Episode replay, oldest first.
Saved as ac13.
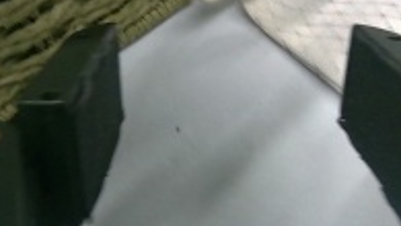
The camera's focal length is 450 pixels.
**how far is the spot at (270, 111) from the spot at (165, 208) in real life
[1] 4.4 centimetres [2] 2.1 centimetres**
1

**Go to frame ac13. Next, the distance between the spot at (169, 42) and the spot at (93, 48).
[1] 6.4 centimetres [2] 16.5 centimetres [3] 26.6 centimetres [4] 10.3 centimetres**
1

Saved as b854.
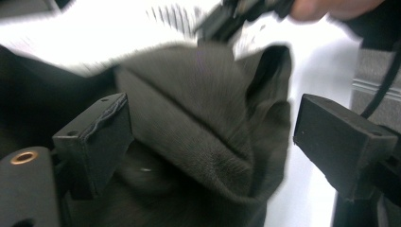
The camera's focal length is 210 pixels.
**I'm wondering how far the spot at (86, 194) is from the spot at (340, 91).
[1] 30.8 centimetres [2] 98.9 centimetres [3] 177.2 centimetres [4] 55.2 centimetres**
1

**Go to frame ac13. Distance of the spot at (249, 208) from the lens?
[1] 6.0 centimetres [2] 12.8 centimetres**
2

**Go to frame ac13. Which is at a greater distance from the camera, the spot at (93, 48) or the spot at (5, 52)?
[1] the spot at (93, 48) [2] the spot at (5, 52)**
2

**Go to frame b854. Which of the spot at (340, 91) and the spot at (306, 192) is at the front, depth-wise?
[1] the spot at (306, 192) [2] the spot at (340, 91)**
1

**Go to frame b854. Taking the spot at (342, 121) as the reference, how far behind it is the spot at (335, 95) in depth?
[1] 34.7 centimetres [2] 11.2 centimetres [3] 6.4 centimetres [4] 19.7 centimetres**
4

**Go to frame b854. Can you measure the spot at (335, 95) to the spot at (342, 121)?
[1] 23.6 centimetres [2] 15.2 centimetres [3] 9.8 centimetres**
1

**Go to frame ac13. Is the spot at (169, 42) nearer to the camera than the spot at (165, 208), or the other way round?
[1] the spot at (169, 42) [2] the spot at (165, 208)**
2

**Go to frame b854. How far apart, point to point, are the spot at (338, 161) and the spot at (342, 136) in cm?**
1.0 centimetres.

